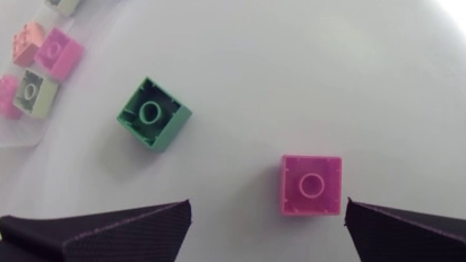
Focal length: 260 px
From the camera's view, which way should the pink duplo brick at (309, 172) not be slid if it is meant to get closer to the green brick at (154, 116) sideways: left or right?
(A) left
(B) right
B
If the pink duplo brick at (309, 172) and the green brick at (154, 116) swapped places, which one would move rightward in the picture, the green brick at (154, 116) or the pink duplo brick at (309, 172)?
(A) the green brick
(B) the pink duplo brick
A
